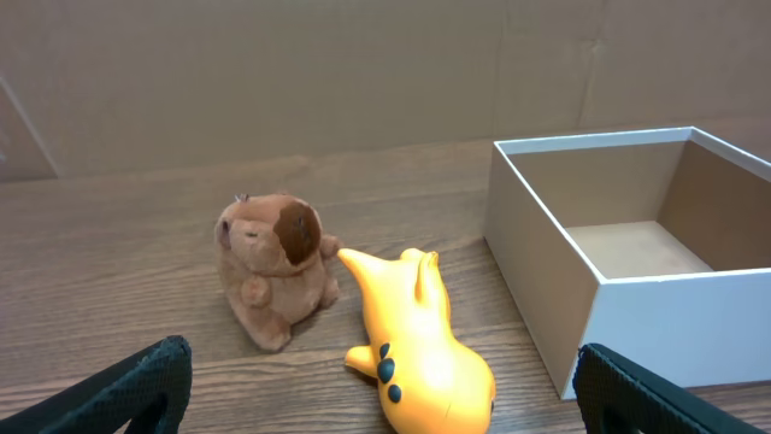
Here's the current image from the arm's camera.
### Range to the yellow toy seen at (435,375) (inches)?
About 7.9 inches

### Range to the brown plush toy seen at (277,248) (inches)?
About 10.2 inches

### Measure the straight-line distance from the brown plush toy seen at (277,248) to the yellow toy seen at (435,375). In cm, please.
About 12.8 centimetres

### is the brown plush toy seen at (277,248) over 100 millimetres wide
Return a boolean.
False

